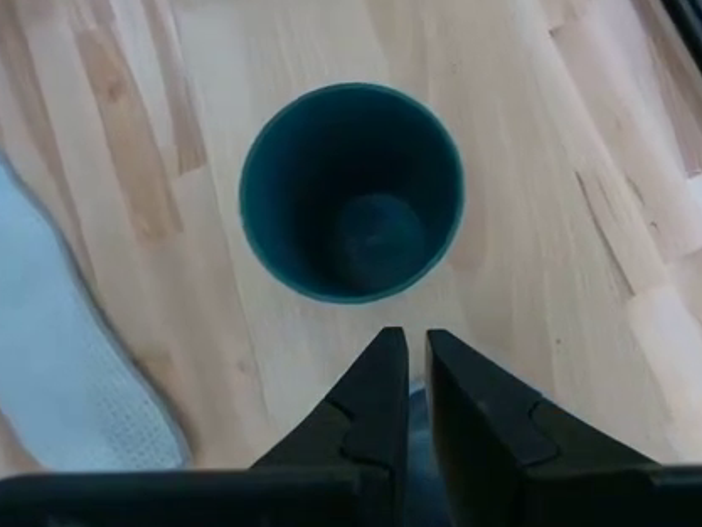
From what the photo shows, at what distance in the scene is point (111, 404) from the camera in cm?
44.7

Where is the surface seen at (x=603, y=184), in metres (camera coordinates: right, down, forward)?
(0.204, -0.064, 0.433)

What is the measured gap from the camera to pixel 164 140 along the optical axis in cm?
49.2

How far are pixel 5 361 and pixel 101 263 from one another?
0.109m

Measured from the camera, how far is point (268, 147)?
208mm

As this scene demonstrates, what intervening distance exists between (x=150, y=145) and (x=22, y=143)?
124 mm

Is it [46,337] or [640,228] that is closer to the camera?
[640,228]

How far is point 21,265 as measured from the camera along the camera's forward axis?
1.576 ft

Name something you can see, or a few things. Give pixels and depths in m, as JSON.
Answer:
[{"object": "teal cup", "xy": [351, 192], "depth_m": 0.301}]

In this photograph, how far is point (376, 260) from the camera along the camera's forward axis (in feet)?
0.988

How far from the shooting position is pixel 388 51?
318mm

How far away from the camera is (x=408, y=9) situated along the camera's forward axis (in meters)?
0.320

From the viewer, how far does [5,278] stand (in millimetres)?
480

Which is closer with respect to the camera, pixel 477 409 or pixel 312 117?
pixel 477 409

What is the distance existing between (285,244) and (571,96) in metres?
0.330

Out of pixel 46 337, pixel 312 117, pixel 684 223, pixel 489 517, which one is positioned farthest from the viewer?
pixel 46 337

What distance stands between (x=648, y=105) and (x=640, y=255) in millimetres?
126

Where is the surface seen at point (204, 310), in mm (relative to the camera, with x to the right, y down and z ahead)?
(-121, 39, 464)
